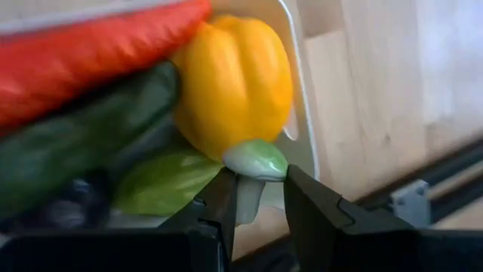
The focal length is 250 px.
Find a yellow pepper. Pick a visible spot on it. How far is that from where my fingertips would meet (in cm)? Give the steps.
Where the fingertips would meet: pixel (264, 178), depth ~ 10.9 cm
Yellow pepper: pixel (232, 109), depth ~ 13.5 cm
Forward = object depth - fingertip depth = 13.5 - 10.9 = 2.6 cm
Right of the fingertips ~ -1.5 cm
Down from the fingertips ~ -3.3 cm
Distance = sqrt(forward**2 + right**2 + down**2) = sqrt(2.6**2 + (-1.5)**2 + (-3.3)**2) = 4.5 cm
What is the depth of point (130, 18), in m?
0.12
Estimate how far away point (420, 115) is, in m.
0.29
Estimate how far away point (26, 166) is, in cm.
10.1
